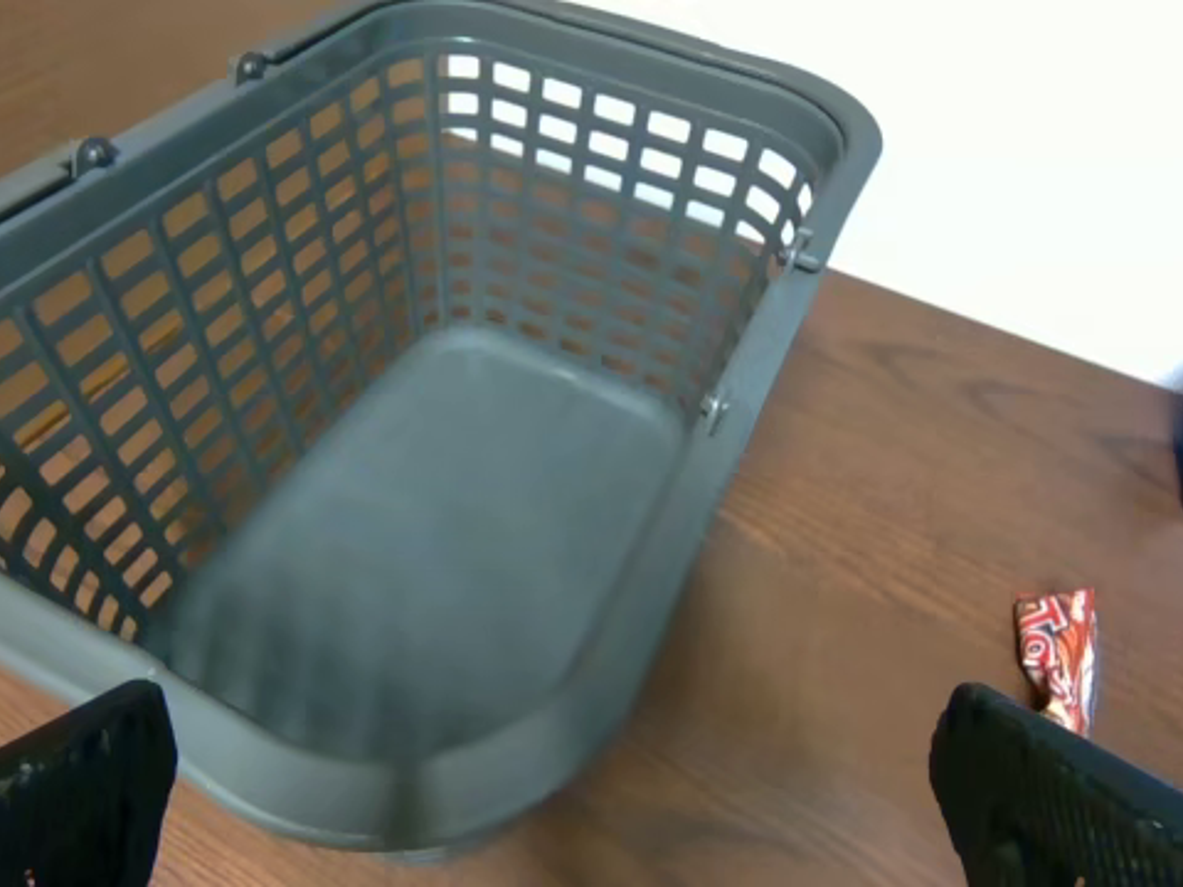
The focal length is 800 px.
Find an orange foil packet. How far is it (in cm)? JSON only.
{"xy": [1053, 617], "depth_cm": 50.3}
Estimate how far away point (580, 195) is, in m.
0.52
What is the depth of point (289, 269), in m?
0.47
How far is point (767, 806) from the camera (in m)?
0.45
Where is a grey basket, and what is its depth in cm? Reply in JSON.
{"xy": [264, 417], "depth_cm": 50.8}
